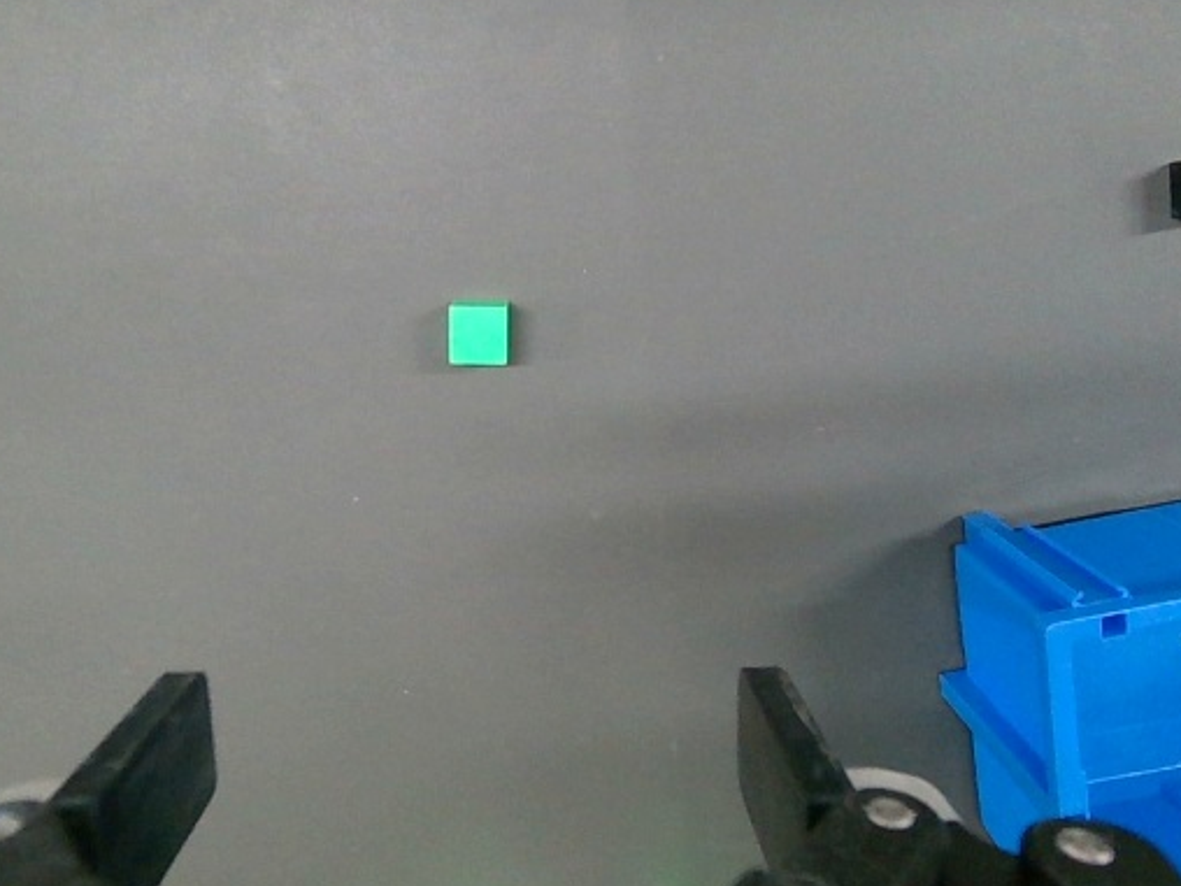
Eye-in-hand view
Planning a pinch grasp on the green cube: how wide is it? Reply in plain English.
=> I'd put it at 3.6 cm.
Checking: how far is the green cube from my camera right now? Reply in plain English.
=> 55.5 cm, roughly.
